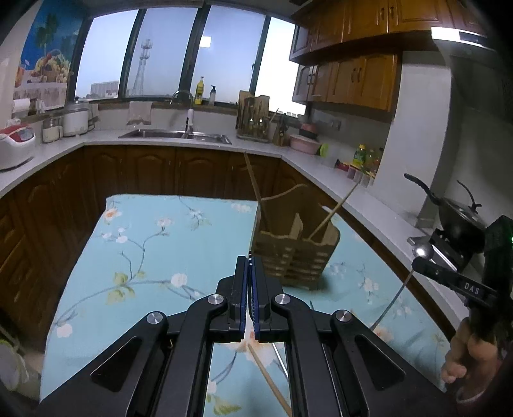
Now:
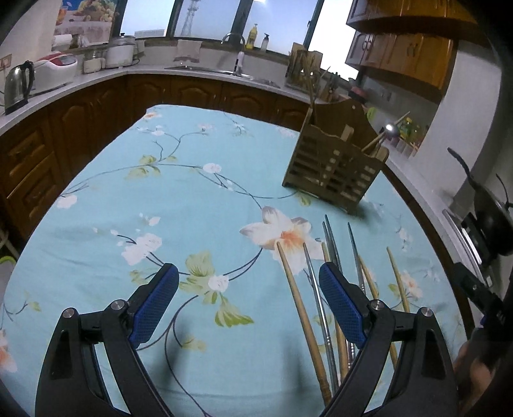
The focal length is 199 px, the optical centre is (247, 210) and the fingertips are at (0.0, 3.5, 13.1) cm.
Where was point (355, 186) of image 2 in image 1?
[311, 269]
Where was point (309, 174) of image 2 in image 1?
[267, 269]
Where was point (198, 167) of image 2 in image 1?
[166, 281]
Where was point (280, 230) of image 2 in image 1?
[249, 332]
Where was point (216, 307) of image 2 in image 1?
[212, 404]
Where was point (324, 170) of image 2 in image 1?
[280, 263]
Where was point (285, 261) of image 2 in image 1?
[257, 358]
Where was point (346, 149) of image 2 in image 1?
[297, 245]
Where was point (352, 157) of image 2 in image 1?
[304, 250]
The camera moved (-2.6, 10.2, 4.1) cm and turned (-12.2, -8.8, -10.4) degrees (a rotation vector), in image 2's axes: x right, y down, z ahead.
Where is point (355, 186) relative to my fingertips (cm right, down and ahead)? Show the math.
Match in image 1: (311, 269)
Lens distortion: too large to triangulate
Depth ≈ 29.7 cm
Right of the camera ≈ 18.2 cm
Down from the camera ≈ -4.1 cm
Offset = (right, down, depth) - fingertips = (18.2, -4.1, 29.7) - (0.0, 3.5, 13.1) = (18.2, -7.6, 16.6) cm
Between the fingers? no
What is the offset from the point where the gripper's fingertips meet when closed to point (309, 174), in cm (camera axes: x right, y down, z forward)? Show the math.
Match in image 1: (267, 269)
Lens distortion: too large to triangulate
Depth ≈ 31.1 cm
Right of the camera ≈ 10.3 cm
Down from the camera ≈ -6.0 cm
Offset = (right, down, depth) - fingertips = (10.3, -6.0, 31.1) - (0.0, 3.5, 13.1) = (10.3, -9.5, 18.0) cm
Between the fingers? no
